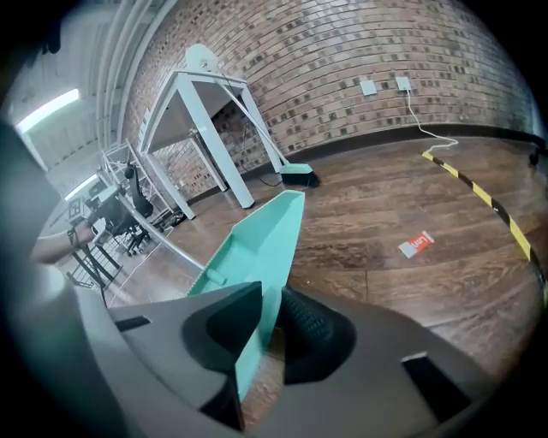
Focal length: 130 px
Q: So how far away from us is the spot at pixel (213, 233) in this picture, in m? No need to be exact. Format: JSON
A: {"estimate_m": 0.57}
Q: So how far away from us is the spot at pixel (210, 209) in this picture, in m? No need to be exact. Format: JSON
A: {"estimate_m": 1.00}
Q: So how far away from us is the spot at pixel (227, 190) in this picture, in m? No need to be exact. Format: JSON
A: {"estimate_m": 1.34}
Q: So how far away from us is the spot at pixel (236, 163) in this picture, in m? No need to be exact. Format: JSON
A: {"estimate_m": 1.16}
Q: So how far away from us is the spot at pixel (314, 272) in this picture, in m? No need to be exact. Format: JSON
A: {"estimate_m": 0.23}
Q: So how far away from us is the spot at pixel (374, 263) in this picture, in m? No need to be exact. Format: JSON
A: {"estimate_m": 0.19}
